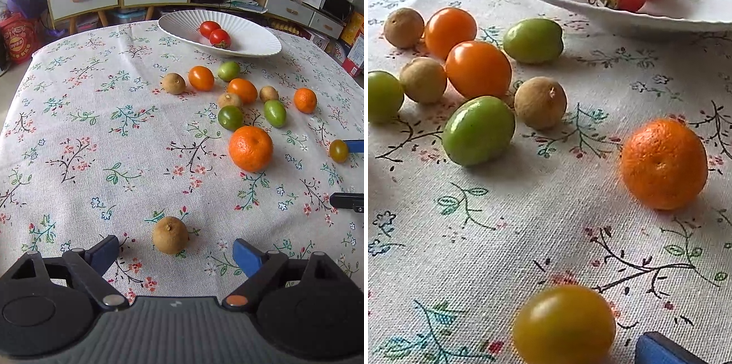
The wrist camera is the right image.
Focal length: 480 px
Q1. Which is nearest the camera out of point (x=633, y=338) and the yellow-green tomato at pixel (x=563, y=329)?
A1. It's the yellow-green tomato at pixel (x=563, y=329).

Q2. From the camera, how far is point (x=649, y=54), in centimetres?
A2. The depth is 28.0 centimetres.

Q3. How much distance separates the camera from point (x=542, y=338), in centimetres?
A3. 13.1 centimetres from the camera.

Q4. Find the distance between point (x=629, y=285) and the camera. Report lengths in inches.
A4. It's 6.7 inches away.

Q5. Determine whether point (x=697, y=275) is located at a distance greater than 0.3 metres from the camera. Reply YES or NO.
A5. NO

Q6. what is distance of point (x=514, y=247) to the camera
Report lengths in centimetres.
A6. Roughly 17.5 centimetres from the viewpoint.

